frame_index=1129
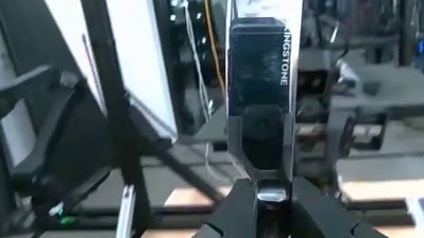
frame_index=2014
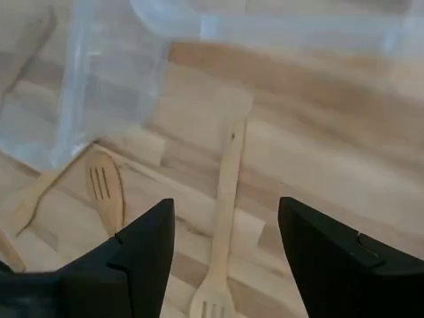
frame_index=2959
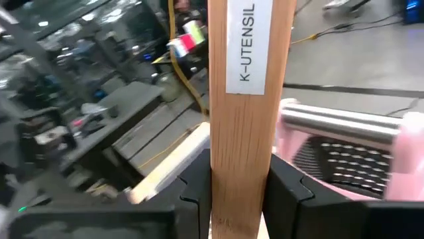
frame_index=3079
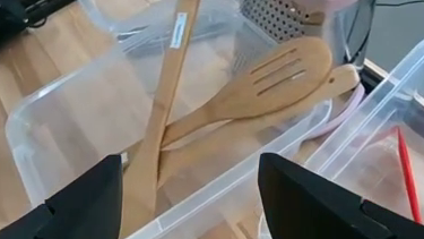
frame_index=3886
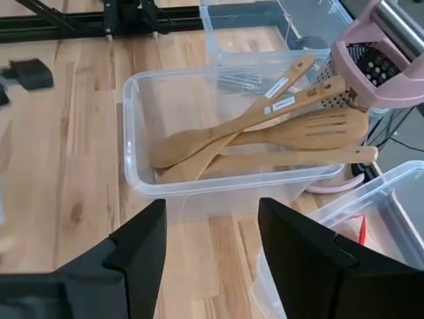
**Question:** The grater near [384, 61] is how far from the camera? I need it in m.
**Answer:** Roughly 0.35 m

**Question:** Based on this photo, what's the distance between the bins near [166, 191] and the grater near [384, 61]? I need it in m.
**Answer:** Roughly 0.29 m

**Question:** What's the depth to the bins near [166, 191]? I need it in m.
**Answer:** Roughly 0.29 m

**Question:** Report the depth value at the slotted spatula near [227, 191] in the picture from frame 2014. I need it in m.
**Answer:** Roughly 0.32 m

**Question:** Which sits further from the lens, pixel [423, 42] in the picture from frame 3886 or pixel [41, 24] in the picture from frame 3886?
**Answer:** Pixel [41, 24] in the picture from frame 3886

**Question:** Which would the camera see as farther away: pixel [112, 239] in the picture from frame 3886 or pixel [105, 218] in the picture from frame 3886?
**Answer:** Pixel [105, 218] in the picture from frame 3886

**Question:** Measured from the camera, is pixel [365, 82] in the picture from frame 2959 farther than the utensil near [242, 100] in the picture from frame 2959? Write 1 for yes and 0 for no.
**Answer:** 1

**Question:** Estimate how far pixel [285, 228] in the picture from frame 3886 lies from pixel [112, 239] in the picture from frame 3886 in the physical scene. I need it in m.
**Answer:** Roughly 0.05 m

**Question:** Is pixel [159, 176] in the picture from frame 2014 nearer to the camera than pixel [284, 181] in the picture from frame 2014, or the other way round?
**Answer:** Pixel [284, 181] in the picture from frame 2014

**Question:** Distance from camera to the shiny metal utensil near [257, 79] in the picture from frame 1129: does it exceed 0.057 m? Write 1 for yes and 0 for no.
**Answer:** 1

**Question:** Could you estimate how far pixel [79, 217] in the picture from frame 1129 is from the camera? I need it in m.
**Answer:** Roughly 0.87 m

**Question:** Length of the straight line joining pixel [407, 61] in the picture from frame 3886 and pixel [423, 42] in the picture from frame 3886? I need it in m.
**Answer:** Roughly 0.02 m

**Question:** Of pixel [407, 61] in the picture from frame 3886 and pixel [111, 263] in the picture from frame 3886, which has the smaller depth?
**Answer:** Pixel [111, 263] in the picture from frame 3886

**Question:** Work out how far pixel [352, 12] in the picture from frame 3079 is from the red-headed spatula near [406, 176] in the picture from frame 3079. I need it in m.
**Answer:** Roughly 0.18 m

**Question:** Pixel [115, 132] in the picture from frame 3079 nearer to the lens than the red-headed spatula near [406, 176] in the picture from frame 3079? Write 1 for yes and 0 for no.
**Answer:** 0

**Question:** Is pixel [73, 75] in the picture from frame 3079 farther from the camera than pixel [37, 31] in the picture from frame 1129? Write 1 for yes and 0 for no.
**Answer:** 0

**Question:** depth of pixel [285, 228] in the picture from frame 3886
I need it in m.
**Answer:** Roughly 0.08 m

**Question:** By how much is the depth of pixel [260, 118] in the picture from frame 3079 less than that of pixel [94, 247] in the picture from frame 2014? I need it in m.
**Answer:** 0.10 m

